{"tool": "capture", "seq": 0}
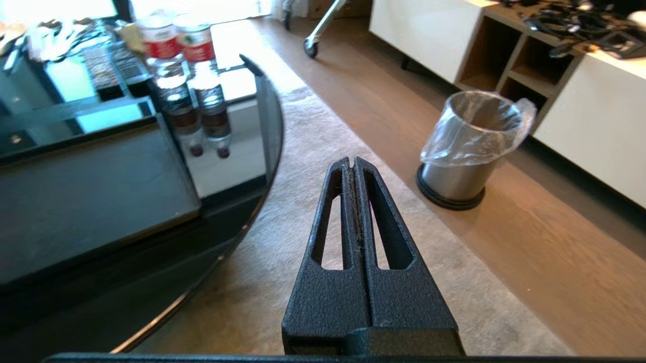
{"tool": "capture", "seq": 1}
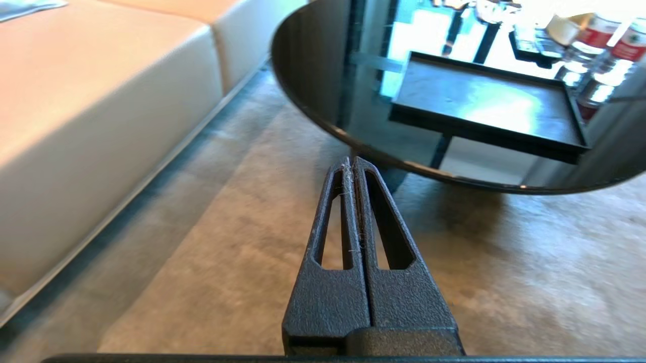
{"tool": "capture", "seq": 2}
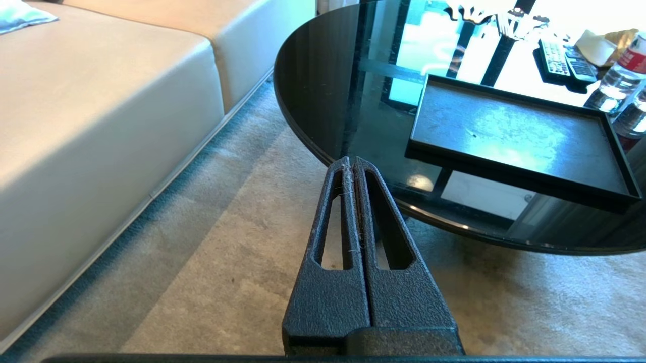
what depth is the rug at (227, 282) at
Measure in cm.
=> It's about 84.4 cm away.
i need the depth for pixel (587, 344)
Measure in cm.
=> Pixel (587, 344) sits about 77.9 cm away.
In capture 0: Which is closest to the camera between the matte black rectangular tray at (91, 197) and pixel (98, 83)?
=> The matte black rectangular tray at (91, 197) is closer.
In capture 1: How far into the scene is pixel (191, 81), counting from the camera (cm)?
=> The depth is 94.8 cm.
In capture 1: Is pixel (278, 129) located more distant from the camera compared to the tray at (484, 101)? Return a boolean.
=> True
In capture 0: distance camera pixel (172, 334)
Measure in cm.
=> Roughly 75.6 cm from the viewpoint.
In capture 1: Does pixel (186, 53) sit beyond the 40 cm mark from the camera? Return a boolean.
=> True
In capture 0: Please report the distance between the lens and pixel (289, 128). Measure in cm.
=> Maybe 128.6 cm.
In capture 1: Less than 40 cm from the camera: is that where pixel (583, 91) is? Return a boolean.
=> False
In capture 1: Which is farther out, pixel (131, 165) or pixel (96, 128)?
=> Pixel (131, 165), I'd say.
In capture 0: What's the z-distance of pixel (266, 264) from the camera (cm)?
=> Maybe 88.5 cm.
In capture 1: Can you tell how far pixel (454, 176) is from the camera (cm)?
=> It's about 53.0 cm away.
